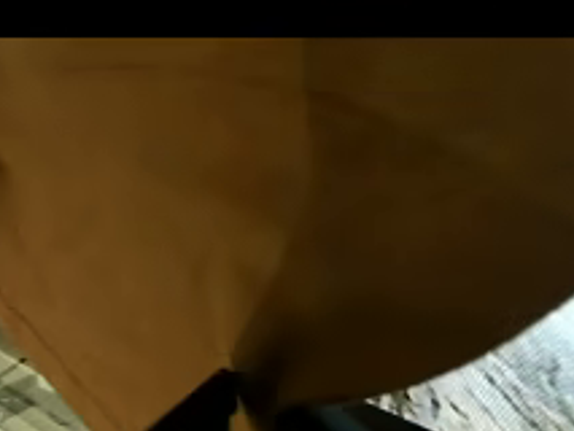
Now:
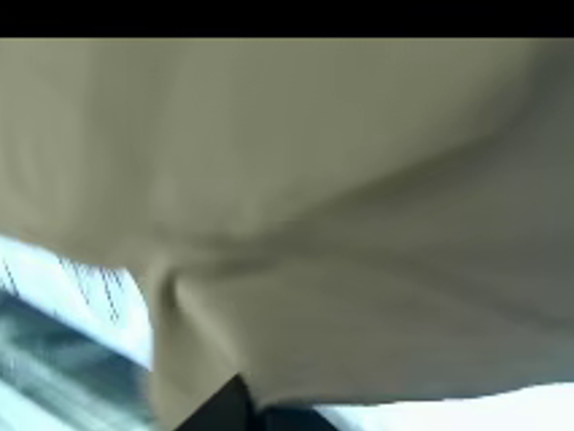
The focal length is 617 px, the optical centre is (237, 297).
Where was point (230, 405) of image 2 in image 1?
on the gripper
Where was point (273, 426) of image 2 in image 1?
on the gripper
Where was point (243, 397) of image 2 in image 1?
on the gripper
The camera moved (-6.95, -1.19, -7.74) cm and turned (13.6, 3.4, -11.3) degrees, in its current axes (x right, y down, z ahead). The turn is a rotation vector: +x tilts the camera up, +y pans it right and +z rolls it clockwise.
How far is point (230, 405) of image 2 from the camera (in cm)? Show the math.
Same point in image 1: it moves with the camera, so can't triangulate
Depth ≈ 13.7 cm
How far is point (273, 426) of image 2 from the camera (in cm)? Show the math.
Same point in image 1: it moves with the camera, so can't triangulate
Depth ≈ 12.9 cm
